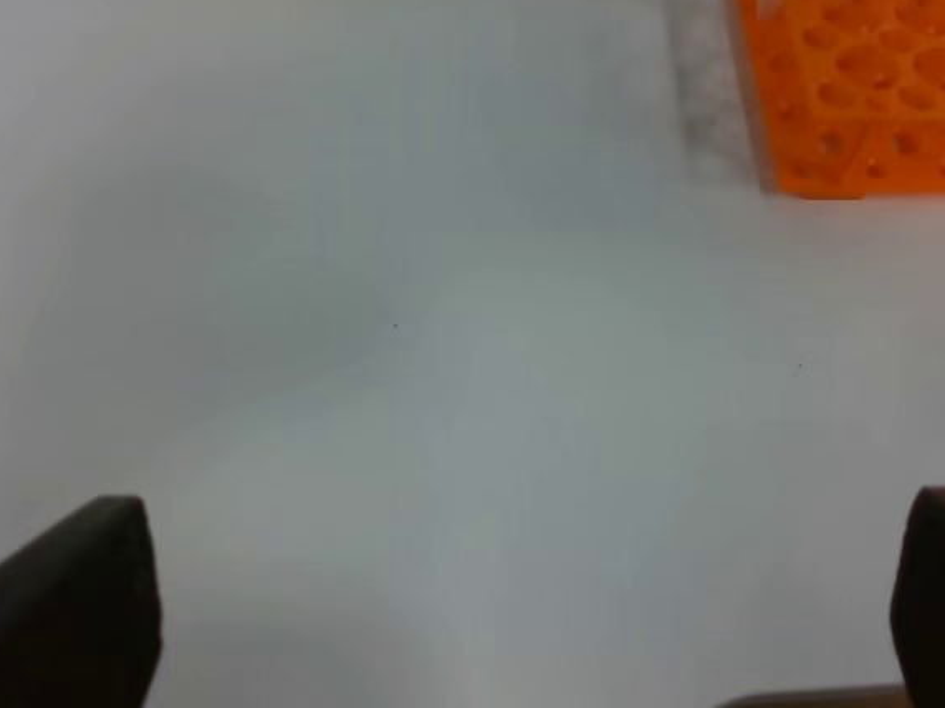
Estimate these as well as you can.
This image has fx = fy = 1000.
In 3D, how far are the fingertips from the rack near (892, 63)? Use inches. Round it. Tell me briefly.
15 inches from the fingertips.
